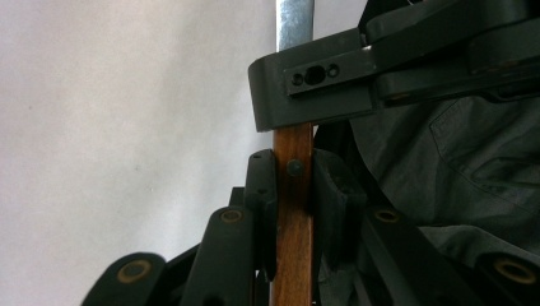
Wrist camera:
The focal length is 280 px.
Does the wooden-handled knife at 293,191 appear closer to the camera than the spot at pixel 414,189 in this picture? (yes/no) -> yes
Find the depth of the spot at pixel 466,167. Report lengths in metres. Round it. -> Depth: 0.22 metres.
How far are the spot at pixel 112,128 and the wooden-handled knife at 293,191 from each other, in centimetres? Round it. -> The distance is about 11 centimetres.
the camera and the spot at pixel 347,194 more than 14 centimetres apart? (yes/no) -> no
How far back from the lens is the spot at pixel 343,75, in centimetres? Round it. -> Looks like 7 centimetres.
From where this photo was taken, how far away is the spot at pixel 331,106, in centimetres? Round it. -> That's 7 centimetres.
